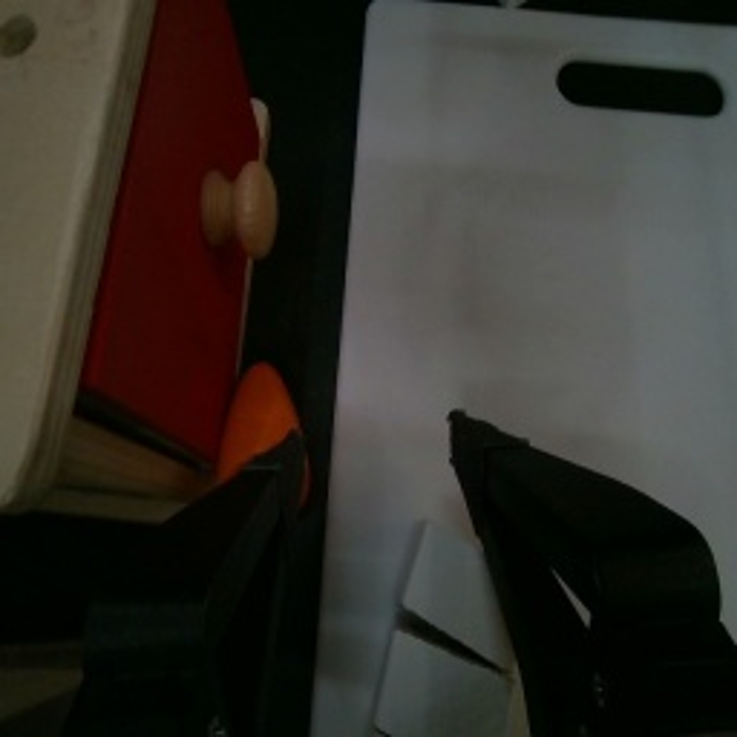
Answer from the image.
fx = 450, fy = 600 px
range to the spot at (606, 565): 72 millimetres
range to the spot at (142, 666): 69 millimetres
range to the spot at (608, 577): 71 millimetres
